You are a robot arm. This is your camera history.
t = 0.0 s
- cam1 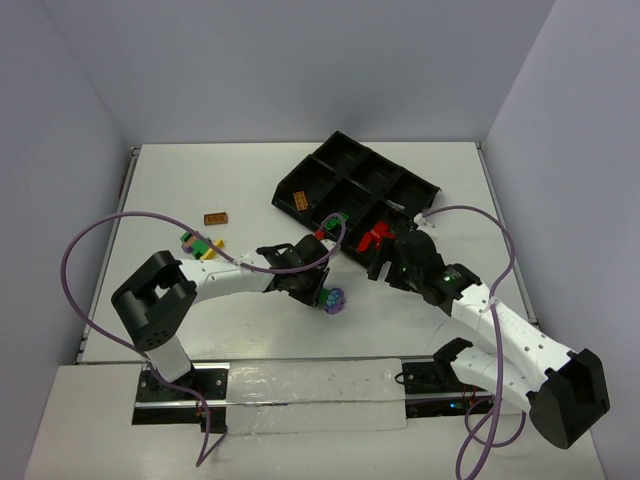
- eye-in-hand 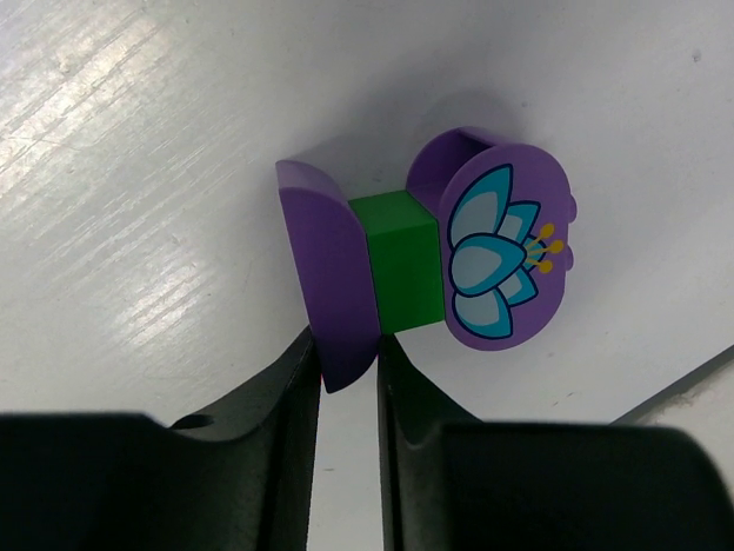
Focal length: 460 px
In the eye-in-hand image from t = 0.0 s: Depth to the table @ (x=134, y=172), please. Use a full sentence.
The range from the camera to the table @ (x=134, y=172) is 0.129 m.

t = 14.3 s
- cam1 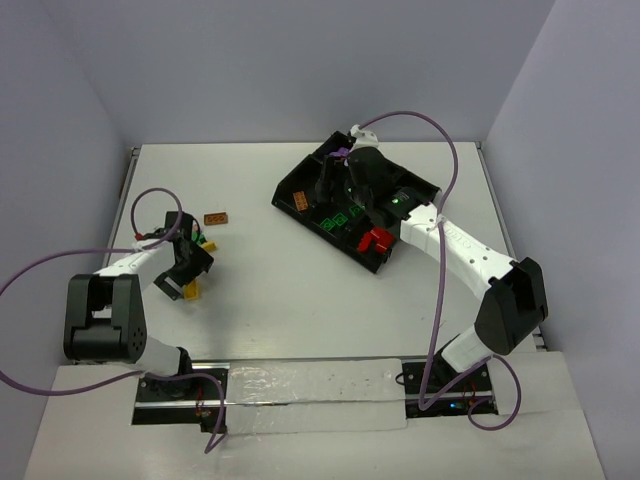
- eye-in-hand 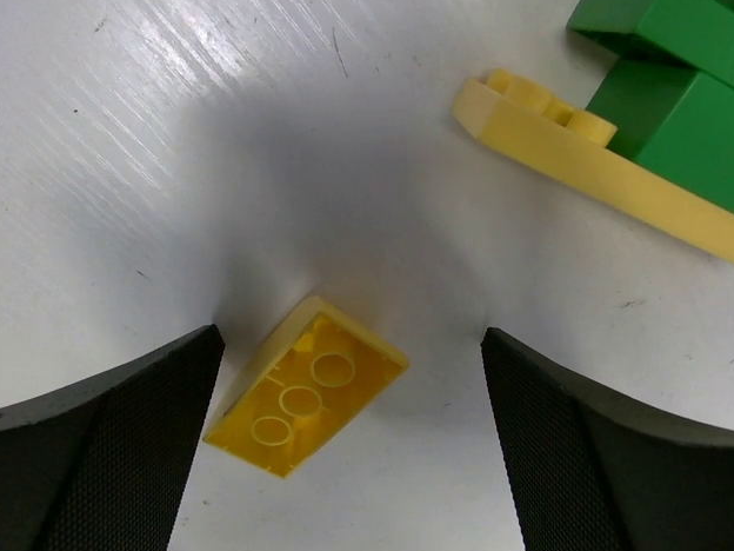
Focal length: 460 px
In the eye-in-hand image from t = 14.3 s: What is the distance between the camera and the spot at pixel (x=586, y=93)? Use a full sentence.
The range from the camera to the spot at pixel (x=586, y=93) is 0.114 m.

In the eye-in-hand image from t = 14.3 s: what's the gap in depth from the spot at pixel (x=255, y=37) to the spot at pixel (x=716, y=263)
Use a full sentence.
The depth of the spot at pixel (x=716, y=263) exceeds that of the spot at pixel (x=255, y=37) by 0.030 m.

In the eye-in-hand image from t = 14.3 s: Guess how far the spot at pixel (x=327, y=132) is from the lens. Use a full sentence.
Measured from the camera, the spot at pixel (x=327, y=132) is 0.119 m away.

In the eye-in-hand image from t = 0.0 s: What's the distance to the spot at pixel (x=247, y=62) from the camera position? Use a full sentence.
By my estimate, the spot at pixel (x=247, y=62) is 0.123 m from the camera.

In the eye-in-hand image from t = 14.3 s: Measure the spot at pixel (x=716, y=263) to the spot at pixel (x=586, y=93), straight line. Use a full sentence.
From the spot at pixel (x=716, y=263) to the spot at pixel (x=586, y=93) it is 0.070 m.

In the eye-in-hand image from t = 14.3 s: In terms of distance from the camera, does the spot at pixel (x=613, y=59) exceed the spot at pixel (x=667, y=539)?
yep

